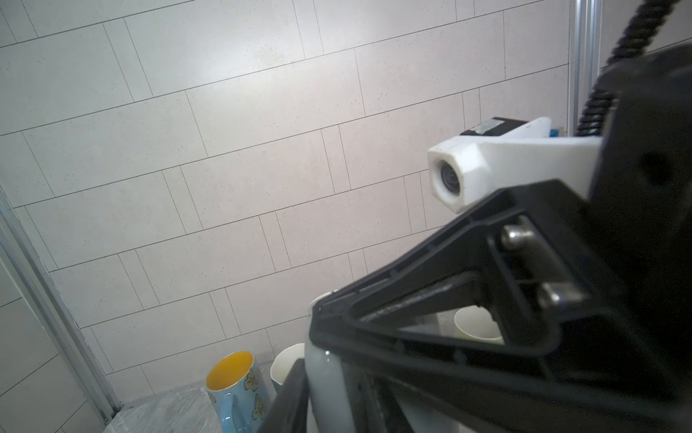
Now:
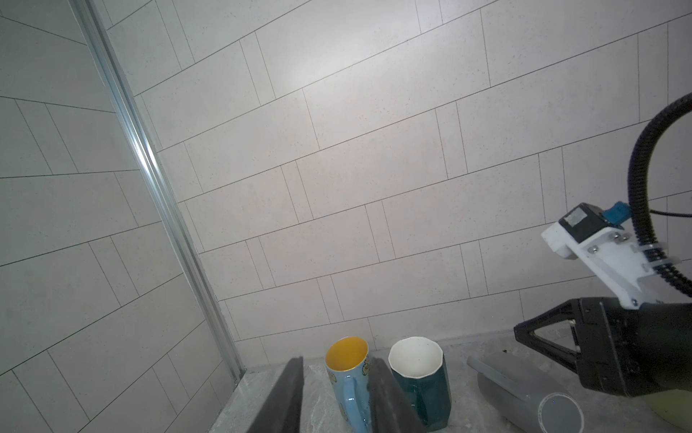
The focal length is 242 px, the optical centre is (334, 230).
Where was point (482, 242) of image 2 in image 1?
[366, 250]
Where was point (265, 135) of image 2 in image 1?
[140, 135]
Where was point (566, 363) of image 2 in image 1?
moved
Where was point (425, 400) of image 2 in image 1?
hidden
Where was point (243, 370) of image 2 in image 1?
[118, 407]
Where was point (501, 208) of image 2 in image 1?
[379, 220]
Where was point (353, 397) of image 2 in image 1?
[229, 416]
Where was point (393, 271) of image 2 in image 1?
[289, 280]
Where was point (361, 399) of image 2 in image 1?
[242, 414]
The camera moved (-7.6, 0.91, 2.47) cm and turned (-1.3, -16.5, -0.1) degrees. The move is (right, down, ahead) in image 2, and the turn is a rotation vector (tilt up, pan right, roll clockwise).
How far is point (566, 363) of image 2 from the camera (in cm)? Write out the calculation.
In image 1: it moved, so can't triangulate
Depth by eye: about 22.9 cm
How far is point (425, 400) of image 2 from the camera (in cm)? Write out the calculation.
In image 1: hidden, so can't triangulate
Depth by eye: about 35.6 cm
